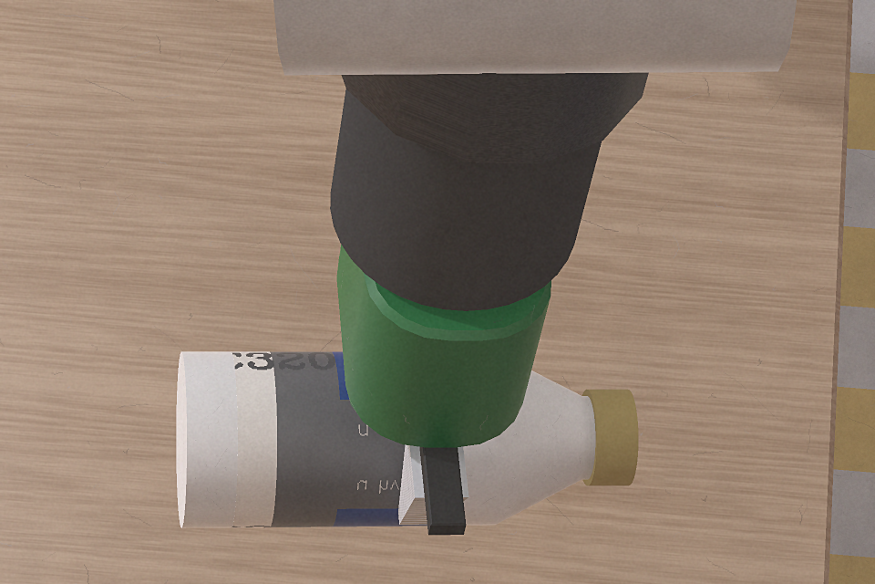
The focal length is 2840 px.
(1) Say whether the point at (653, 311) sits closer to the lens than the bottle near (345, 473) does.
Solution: No.
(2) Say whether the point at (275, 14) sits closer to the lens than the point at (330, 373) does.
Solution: Yes.
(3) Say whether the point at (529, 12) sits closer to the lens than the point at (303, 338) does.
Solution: Yes.
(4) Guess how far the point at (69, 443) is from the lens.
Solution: About 39.5 inches.
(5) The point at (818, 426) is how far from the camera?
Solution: About 39.5 inches.
